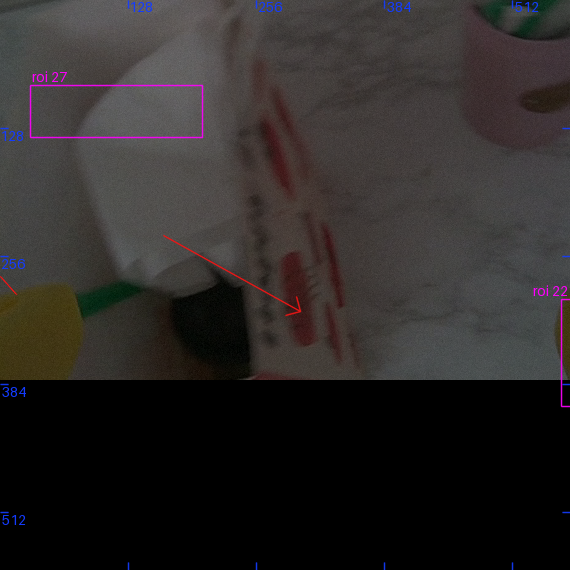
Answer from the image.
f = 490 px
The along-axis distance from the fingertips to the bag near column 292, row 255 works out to 12.9 centimeters.
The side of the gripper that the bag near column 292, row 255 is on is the left.
